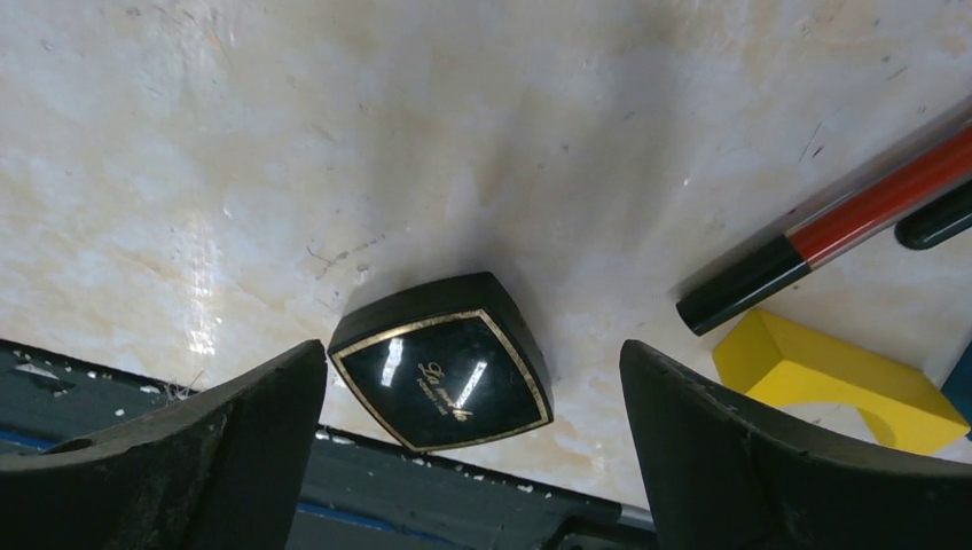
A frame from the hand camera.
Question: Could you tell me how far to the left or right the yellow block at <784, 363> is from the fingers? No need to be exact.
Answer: right 9 centimetres

